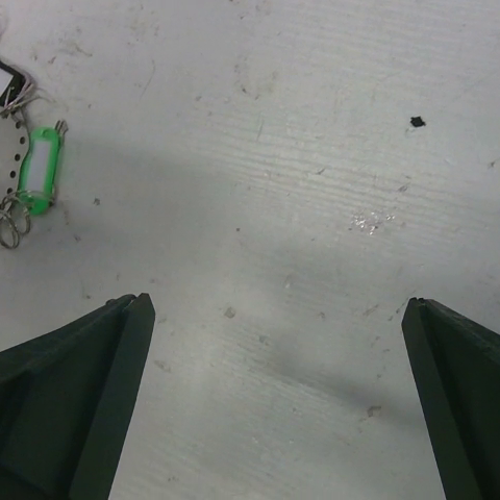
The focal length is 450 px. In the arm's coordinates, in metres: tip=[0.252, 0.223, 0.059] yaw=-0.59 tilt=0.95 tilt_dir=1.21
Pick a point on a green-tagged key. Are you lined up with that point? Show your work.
Green-tagged key: at (45, 141)
Spot straight below the gripper: (316, 295)
Offset right in the image: about -0.151 m
Offset up in the image: about 0.080 m
Image right, in the arm's axes = (cos(yaw), sin(yaw)) = (cos(-0.59), sin(-0.59)) = (0.831, -0.556)
Image up, in the arm's axes = (-sin(yaw), cos(yaw)) = (0.556, 0.831)
Move = offset right * image right + offset up * image up = -0.151 * (0.831, -0.556) + 0.080 * (0.556, 0.831) = (-0.081, 0.150) m
New position = tip + move = (0.252, 0.223) + (-0.081, 0.150) = (0.171, 0.373) m
Distance to move = sqrt((-0.081)^2 + 0.150^2) = 0.170 m
Lined up (within 0.02 m)? 0.170 >= 0.02, so no
